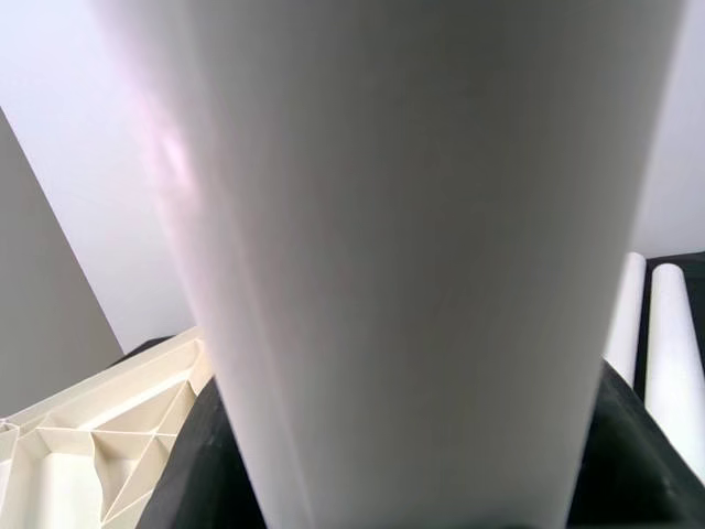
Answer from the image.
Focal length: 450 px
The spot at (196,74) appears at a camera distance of 4.0 centimetres.
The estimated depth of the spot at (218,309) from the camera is 5.1 centimetres.
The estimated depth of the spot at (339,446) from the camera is 5.4 centimetres.
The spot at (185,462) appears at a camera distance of 6.1 centimetres.
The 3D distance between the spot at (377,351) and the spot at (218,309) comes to 1.9 centimetres.
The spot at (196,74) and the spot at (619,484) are 7.5 centimetres apart.
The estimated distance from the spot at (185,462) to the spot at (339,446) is 2.3 centimetres.
